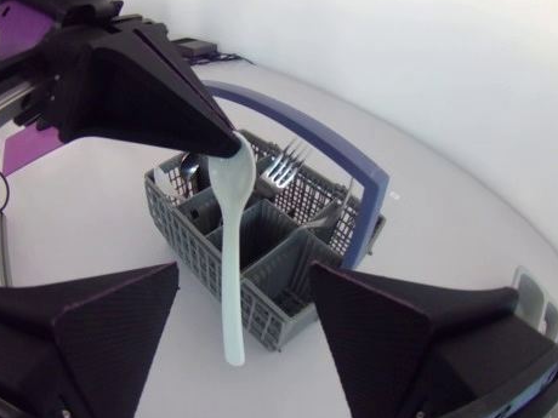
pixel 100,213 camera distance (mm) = 373
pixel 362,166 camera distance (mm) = 166
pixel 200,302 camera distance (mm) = 305
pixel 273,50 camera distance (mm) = 843
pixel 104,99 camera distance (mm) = 94
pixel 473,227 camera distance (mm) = 444
